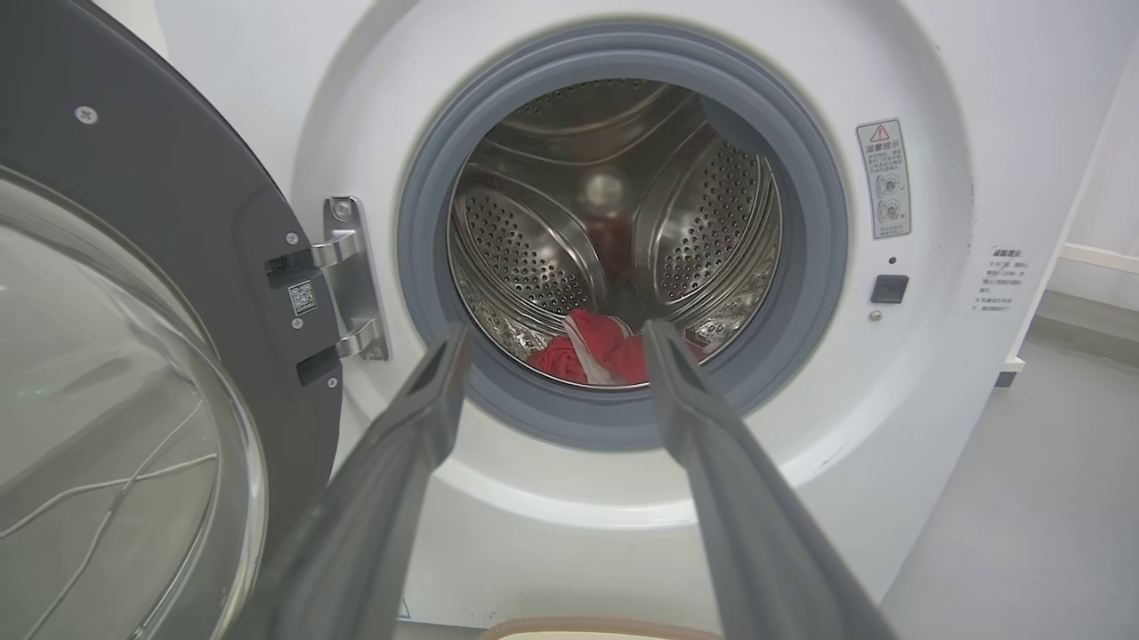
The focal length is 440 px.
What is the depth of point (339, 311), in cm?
36.2
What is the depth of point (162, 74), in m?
0.207
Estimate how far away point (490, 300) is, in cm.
74.1
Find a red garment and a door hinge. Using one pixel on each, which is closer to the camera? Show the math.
Red garment: at (552, 354), depth ≈ 59.7 cm
Door hinge: at (342, 259), depth ≈ 32.5 cm
Comparison: 32.5 < 59.7
Closer to the camera: door hinge
